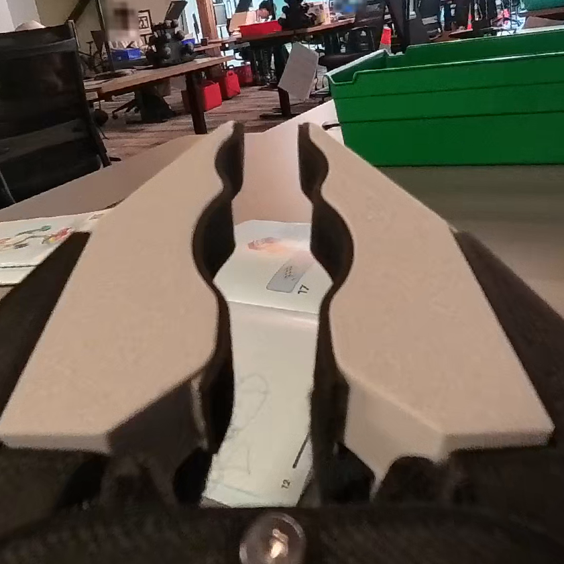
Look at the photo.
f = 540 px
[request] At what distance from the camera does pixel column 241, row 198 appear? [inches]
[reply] 20.9 inches
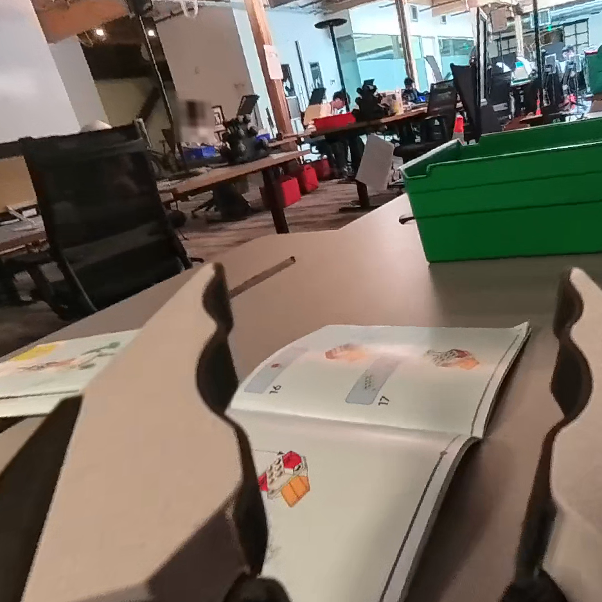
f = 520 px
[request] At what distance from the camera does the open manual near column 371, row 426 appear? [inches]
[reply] 10.9 inches
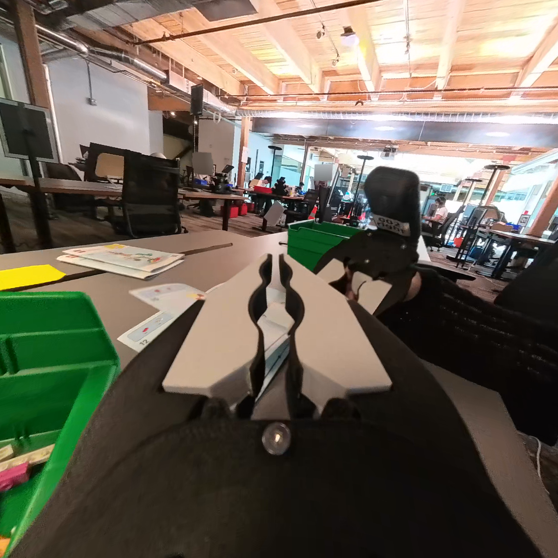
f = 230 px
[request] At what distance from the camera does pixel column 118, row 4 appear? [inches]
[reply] 107.5 inches
